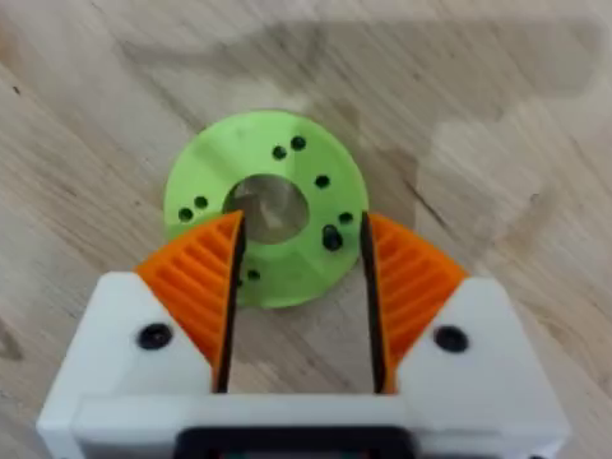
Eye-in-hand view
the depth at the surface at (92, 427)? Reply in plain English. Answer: The range from the camera to the surface at (92, 427) is 10.0 centimeters.
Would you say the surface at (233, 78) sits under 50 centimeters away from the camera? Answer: yes
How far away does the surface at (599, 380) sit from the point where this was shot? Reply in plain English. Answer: Judging by eye, the surface at (599, 380) is 24.8 centimeters from the camera.
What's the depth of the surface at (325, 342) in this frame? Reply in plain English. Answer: The photo places the surface at (325, 342) at a depth of 24.0 centimeters.
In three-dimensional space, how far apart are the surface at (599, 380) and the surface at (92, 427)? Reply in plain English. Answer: As the crow flies, the surface at (599, 380) to the surface at (92, 427) is 25.1 centimeters.
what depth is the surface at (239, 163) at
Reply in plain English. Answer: In camera coordinates, the surface at (239, 163) has a depth of 20.3 centimeters.
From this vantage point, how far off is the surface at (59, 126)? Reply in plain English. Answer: Judging by eye, the surface at (59, 126) is 21.1 centimeters from the camera.
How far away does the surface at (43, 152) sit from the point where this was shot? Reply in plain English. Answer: Along the camera's viewing axis, the surface at (43, 152) is 21.4 centimeters out.
